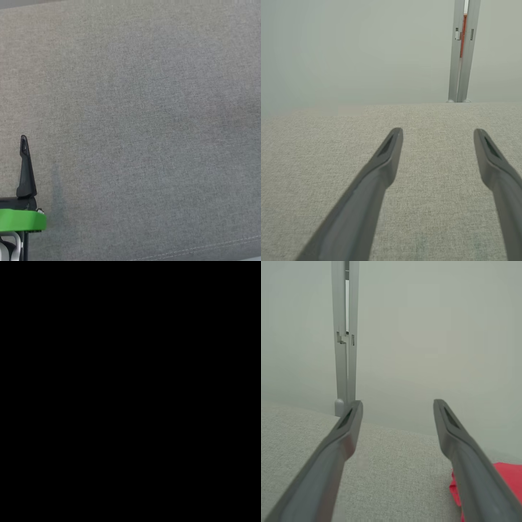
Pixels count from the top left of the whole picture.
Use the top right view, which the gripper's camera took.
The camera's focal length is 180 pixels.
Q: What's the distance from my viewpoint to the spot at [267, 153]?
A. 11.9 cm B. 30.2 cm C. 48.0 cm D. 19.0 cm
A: B. 30.2 cm
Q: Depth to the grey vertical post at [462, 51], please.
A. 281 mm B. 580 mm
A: B. 580 mm
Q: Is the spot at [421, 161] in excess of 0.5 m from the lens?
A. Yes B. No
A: B. No
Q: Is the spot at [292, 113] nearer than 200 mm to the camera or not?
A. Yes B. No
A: B. No
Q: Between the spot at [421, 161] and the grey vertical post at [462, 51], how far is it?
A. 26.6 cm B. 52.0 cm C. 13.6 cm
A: B. 52.0 cm
